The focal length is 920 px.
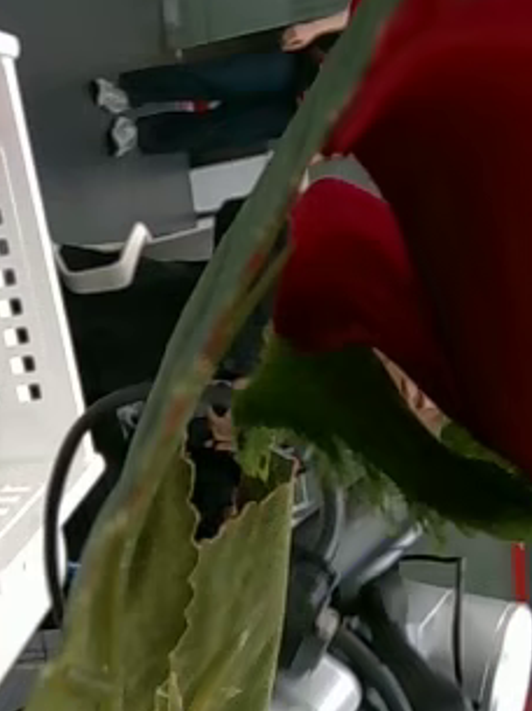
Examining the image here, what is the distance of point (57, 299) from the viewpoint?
30.28 inches

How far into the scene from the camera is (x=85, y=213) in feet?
11.817

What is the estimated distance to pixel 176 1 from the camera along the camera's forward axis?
4.956 meters

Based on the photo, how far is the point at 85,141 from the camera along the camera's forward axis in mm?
3727

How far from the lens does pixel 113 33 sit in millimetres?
4343

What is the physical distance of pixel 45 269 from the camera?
75.6 centimetres

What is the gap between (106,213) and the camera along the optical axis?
388.1cm

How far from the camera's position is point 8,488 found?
72.7 centimetres

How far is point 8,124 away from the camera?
2.405ft
